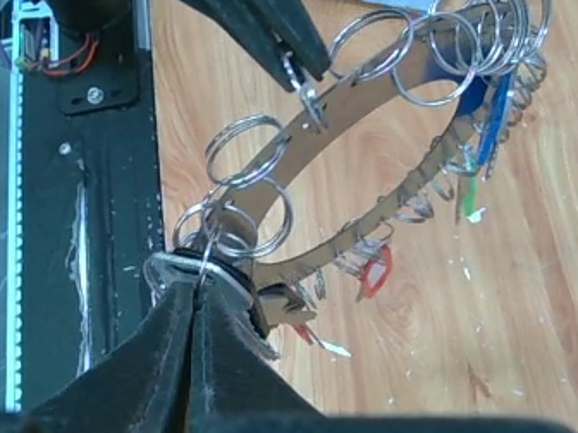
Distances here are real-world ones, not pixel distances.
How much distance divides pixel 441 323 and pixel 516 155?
13.4 cm

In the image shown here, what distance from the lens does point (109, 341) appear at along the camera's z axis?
48.8 centimetres

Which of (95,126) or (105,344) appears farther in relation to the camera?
(95,126)

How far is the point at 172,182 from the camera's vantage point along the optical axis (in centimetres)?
52.0

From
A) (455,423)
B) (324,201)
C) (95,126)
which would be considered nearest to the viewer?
(455,423)

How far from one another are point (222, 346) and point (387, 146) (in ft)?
1.37

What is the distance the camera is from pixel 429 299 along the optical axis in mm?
468

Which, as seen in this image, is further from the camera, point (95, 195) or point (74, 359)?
point (95, 195)

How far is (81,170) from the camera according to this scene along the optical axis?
53.0cm

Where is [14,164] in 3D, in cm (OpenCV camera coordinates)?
(-23.0, -4.4, 54.1)

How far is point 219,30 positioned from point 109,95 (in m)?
0.11

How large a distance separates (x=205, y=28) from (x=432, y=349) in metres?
0.32

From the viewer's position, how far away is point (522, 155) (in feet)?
1.61

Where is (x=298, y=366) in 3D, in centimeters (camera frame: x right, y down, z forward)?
(0.6, 10.4, 46.4)

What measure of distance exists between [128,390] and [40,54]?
0.55 m

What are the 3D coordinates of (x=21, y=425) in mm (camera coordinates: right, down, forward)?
(-14, 11, 33)

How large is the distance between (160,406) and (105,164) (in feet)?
1.55

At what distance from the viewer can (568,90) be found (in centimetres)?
50.3

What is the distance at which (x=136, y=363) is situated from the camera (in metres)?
0.10

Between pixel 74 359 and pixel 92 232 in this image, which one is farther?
pixel 92 232

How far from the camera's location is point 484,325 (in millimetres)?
458

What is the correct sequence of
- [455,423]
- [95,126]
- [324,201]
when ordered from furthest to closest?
[95,126] > [324,201] > [455,423]

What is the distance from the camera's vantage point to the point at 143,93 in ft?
1.79
